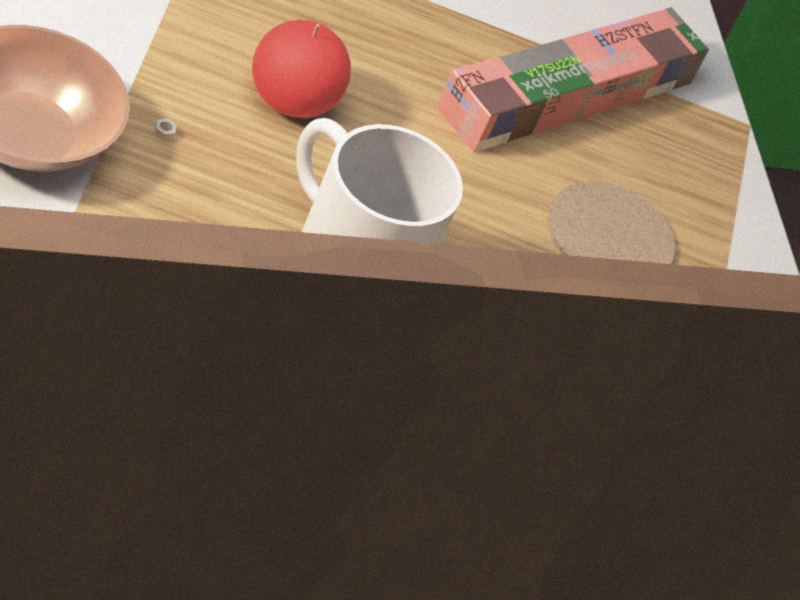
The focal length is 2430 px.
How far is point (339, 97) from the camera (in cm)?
161.0
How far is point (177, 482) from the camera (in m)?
0.997
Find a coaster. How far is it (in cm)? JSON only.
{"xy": [608, 224], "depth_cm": 164.7}
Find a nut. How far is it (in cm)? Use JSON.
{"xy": [167, 126], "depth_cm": 158.4}
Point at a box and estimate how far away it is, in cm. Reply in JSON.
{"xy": [570, 78], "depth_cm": 168.1}
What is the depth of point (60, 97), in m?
1.567
